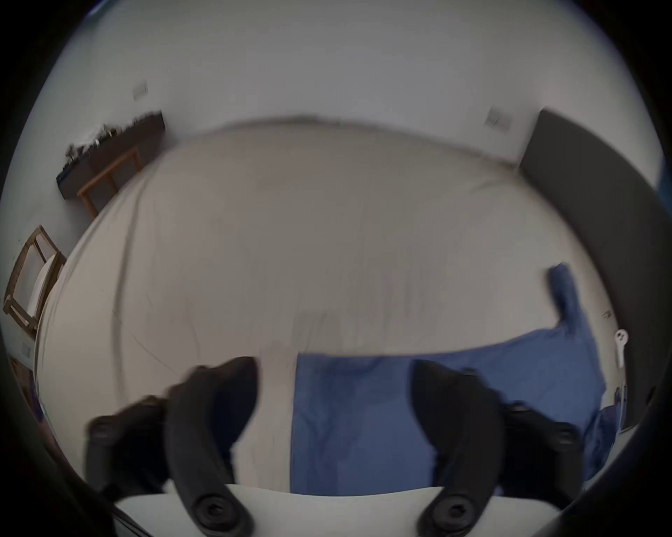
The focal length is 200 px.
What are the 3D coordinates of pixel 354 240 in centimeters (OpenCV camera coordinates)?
(2.8, -4.5, 30.1)

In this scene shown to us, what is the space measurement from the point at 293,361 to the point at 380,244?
0.678 feet

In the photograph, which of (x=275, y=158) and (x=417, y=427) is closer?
(x=417, y=427)

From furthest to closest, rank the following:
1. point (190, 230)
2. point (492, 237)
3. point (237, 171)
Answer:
point (237, 171) > point (492, 237) > point (190, 230)

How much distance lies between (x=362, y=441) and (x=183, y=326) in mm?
241

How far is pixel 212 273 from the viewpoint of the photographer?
24.6cm

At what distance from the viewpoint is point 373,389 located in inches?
6.90

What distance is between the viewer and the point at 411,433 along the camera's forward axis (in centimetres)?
14.6

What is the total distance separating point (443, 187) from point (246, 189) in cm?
48.7

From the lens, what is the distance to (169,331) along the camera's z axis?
18.8 centimetres

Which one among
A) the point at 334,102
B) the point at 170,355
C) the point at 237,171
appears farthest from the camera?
the point at 334,102

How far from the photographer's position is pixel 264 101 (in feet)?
2.42

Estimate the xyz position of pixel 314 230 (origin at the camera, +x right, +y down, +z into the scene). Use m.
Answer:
(-0.034, -0.061, 0.308)

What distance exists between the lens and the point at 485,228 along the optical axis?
35.8 cm

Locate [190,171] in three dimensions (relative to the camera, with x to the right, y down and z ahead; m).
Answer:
(-0.446, -0.301, 0.457)

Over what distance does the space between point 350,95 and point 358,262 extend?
0.94m

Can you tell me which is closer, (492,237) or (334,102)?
(492,237)

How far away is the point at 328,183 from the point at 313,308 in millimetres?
293

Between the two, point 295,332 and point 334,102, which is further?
point 334,102

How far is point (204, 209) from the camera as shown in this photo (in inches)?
13.25

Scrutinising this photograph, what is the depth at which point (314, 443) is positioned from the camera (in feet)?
0.46

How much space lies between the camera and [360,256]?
11.07 inches

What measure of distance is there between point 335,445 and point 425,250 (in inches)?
11.44
